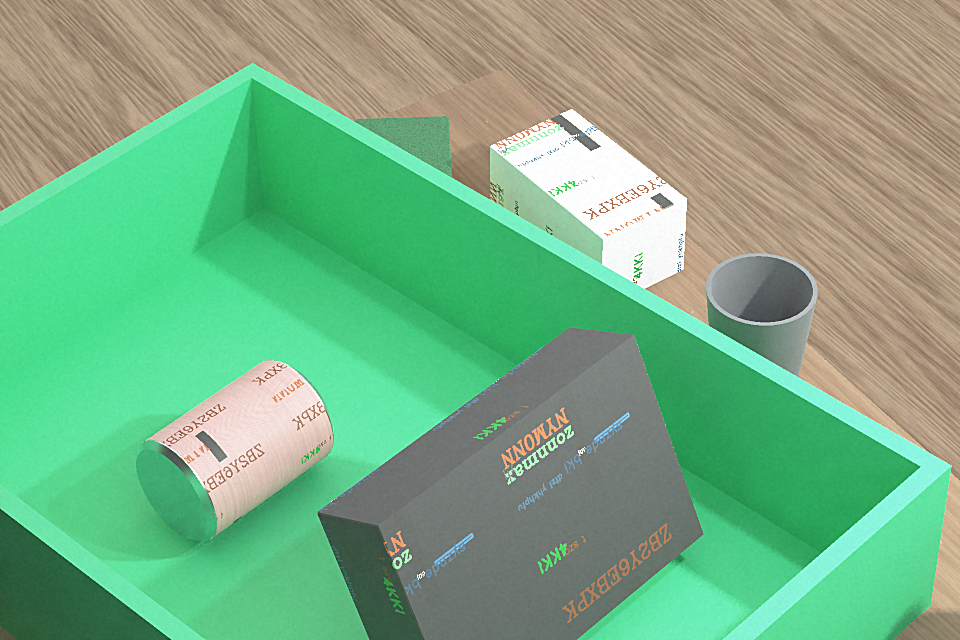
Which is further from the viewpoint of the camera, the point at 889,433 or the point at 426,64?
the point at 426,64

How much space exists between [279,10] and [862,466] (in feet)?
7.208

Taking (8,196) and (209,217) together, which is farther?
(8,196)

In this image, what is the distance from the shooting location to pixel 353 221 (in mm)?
1814

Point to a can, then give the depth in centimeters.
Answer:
(235, 450), 160.5 centimeters

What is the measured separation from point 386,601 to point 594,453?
160 mm

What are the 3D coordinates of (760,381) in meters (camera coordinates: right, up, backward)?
(0.171, -0.038, -1.580)

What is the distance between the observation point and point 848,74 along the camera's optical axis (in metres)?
3.491

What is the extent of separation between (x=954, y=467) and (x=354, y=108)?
0.986m

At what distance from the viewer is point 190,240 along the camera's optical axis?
1.845 m

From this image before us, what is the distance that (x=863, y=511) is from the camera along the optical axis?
1.572 metres

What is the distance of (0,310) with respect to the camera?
172.9 cm

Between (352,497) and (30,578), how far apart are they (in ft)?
0.661

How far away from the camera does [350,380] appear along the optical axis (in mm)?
1749

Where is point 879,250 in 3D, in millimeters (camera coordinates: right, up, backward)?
(496, 86, -3211)

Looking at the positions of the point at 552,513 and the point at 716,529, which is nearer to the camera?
the point at 552,513

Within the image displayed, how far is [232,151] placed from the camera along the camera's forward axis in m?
1.835

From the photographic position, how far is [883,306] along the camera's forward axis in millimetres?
3132
